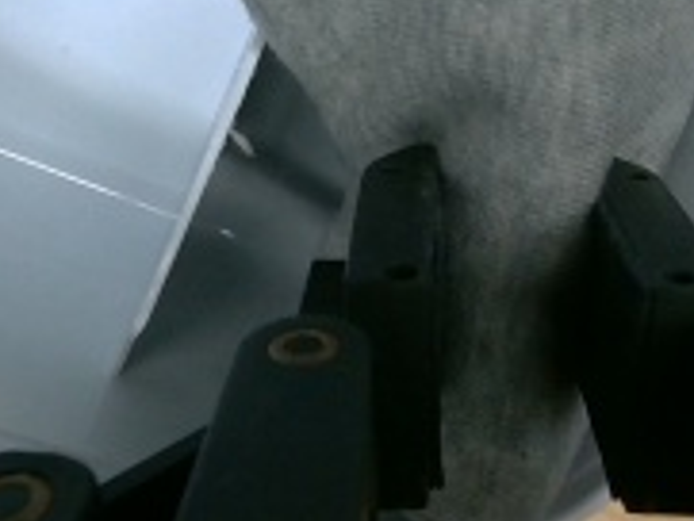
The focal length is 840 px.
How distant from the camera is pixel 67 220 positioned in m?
0.149

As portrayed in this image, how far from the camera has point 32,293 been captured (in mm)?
125

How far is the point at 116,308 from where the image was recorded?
13.0 cm

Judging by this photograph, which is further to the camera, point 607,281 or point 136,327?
point 136,327

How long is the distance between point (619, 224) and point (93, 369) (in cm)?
7.1

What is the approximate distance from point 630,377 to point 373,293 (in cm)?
2.4

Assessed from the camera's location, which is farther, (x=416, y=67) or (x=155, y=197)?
(x=155, y=197)

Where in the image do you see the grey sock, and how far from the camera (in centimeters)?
[488, 59], 8.2 centimeters

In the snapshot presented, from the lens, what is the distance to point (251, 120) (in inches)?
6.27

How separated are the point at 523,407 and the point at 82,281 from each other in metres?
0.076

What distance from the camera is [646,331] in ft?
0.232

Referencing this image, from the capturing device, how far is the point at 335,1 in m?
0.089

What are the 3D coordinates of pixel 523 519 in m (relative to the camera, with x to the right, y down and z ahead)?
(0.018, 0.027, 0.087)

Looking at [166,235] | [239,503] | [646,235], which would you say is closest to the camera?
[239,503]

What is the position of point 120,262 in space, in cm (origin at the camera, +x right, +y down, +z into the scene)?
(-3.7, 0.0, 14.3)

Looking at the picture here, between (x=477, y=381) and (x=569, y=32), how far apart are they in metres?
0.037

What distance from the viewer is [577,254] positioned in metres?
0.086

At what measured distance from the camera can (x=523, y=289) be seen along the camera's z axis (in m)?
0.086
